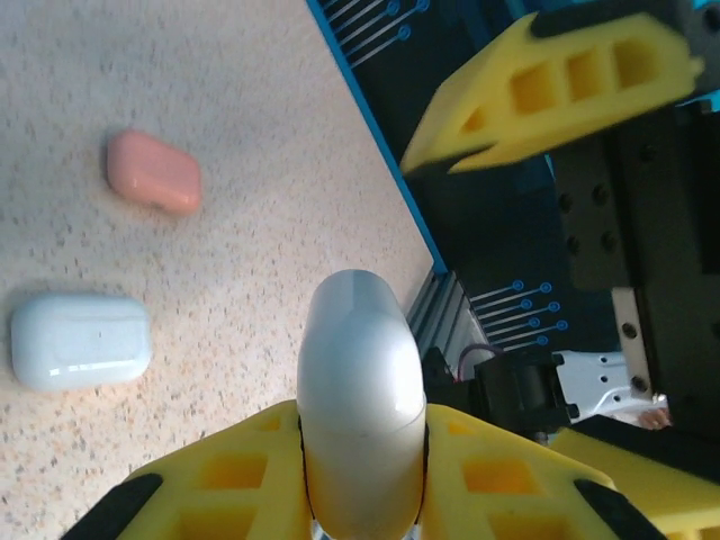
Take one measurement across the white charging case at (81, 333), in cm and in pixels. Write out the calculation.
Physical size ~ 4.3 cm
Edges: (81, 294), (81, 387)
Size in pixels = 387 - 294 = 93 px
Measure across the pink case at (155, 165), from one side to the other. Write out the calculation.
Physical size ~ 4.2 cm
Edges: (143, 206), (162, 143)
Size in pixels = sqrt((162 - 143)**2 + (206 - 143)**2) = 66 px
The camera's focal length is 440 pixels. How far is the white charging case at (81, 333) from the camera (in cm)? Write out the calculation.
Depth = focal length * physical size / size in pixels = 440 * 4.3 / 93 = 20.3 cm
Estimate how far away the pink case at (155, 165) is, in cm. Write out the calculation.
Depth = focal length * physical size / size in pixels = 440 * 4.2 / 66 = 28.0 cm
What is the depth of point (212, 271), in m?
0.302
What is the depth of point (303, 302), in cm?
37.5
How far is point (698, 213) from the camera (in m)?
0.126
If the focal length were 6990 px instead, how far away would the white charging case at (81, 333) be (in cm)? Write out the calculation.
Depth = focal length * physical size / size in pixels = 6990 * 4.3 / 93 = 323.2 cm
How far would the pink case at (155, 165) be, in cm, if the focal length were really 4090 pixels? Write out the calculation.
Depth = focal length * physical size / size in pixels = 4090 * 4.2 / 66 = 260.3 cm
